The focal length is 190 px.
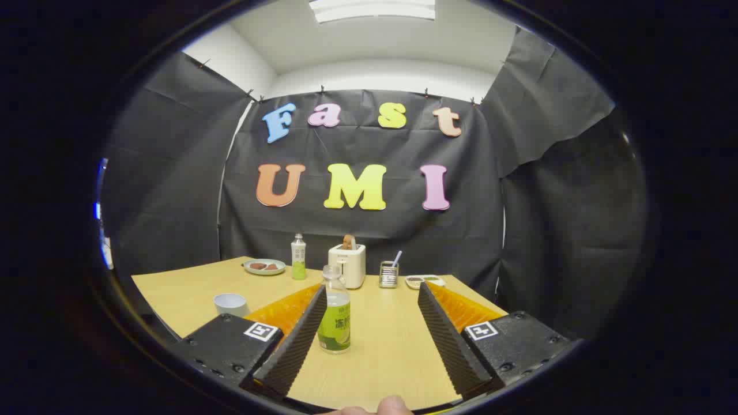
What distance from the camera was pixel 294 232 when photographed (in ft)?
3.115

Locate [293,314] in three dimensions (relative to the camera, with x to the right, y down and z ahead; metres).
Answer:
(-0.051, 0.074, 0.090)

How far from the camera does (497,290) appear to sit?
0.784 m

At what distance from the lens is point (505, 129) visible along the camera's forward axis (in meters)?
0.773

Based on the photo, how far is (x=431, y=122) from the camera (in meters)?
1.032

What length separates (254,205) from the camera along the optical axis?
960 mm

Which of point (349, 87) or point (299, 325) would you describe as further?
point (349, 87)

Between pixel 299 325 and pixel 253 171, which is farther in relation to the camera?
pixel 253 171

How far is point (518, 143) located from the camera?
683 millimetres

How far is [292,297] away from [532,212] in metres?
0.956

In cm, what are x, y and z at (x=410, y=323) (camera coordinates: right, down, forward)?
(8.6, 30.9, 36.1)

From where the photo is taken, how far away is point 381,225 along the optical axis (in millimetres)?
963

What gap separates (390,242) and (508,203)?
706 millimetres

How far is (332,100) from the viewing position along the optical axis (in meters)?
1.105

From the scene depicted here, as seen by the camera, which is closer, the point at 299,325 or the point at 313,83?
the point at 299,325

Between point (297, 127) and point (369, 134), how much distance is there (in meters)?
0.505

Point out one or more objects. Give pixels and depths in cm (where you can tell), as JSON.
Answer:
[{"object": "wooden table", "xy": [383, 351]}, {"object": "shallow dish", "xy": [417, 280]}, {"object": "white toaster", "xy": [347, 264], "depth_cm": 63.1}, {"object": "clear bottle", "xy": [334, 317]}, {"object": "plate", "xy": [263, 266], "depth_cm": 71.3}, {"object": "white cup", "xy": [230, 304]}]

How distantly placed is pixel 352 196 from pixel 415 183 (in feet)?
1.154
